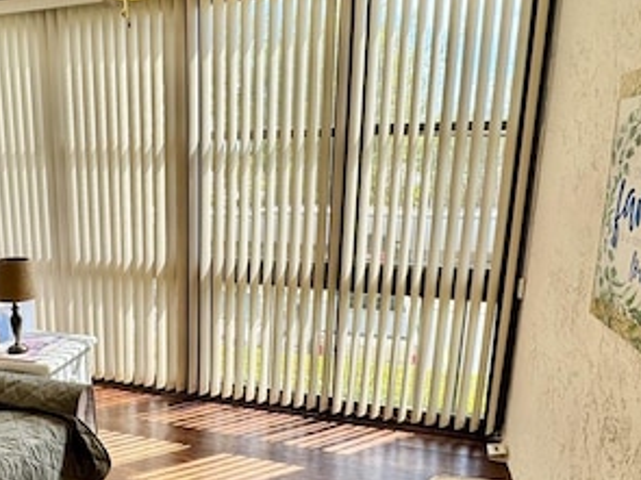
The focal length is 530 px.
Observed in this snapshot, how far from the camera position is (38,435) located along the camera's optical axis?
1866mm

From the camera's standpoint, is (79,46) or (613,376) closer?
(613,376)

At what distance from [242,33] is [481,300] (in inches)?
77.5

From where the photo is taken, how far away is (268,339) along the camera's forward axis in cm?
328

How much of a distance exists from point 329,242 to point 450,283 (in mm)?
680

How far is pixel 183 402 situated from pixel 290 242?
127 centimetres

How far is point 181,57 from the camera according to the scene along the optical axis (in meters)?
3.09

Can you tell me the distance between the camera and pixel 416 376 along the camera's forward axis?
3225 mm

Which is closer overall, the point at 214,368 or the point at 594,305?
the point at 594,305

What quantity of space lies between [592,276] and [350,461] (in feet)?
4.73

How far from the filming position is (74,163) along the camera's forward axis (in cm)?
322

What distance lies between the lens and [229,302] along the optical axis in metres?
3.28

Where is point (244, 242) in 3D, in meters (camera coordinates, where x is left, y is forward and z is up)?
(0.49, 3.21, -0.02)

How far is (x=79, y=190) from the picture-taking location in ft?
10.6

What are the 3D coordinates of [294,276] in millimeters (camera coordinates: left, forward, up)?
(189, 3219, -227)

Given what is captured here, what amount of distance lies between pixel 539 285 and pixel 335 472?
51.6 inches

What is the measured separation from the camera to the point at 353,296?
320 centimetres

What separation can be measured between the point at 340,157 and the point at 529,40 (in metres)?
1.00

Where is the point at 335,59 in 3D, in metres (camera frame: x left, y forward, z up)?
(-0.03, 3.04, 0.95)

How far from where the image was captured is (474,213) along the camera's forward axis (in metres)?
3.09

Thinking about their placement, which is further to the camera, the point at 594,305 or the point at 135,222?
the point at 135,222
